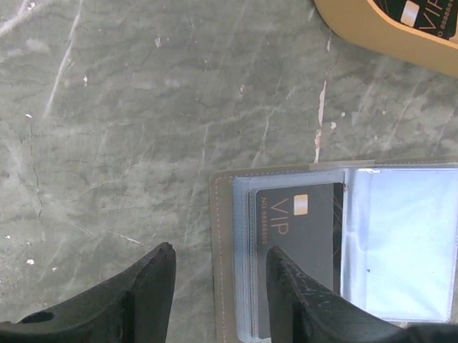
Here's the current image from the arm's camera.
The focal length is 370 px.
What's the horizontal offset of the black VIP card seen at [298, 218] from the tool tip in this view? Tell me briefly.
From here, 4.0 centimeters to the right.
Question for the scene: gripper goes 10 centimeters ahead in its facing direction — is the black VIP card seen at [298, 218] still beyond it? True or false?
false
